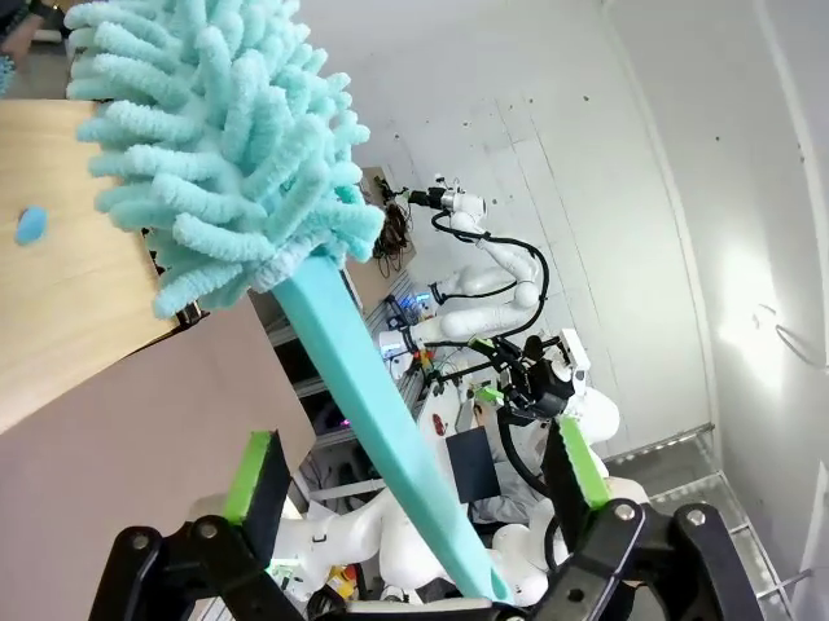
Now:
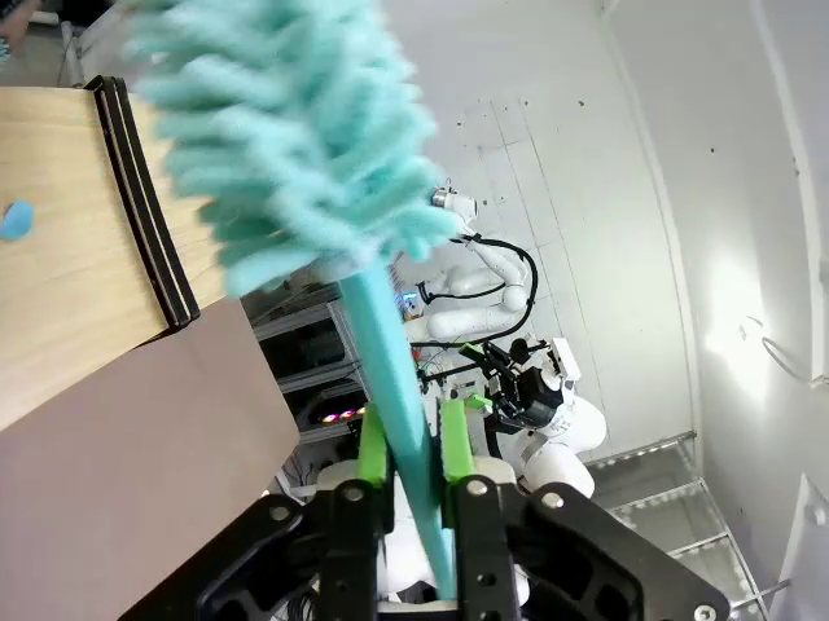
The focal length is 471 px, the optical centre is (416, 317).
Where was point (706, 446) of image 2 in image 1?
[724, 437]
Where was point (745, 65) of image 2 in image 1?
[745, 52]
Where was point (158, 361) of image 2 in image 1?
[173, 366]
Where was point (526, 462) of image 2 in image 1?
[540, 455]
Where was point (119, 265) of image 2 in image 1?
[130, 266]
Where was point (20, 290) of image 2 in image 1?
[35, 290]
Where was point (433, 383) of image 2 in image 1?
[449, 383]
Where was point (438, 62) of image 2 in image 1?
[441, 64]
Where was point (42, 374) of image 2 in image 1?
[57, 368]
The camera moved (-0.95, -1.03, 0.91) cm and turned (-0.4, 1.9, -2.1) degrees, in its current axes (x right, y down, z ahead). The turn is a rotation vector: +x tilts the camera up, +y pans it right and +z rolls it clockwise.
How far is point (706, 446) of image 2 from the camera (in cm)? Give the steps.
Match in image 1: (724, 437)
Lens distortion: too large to triangulate
Depth ≈ 334.6 cm
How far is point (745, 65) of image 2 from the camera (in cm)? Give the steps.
Match in image 1: (745, 52)
Lens distortion: too large to triangulate
Depth ≈ 140.9 cm
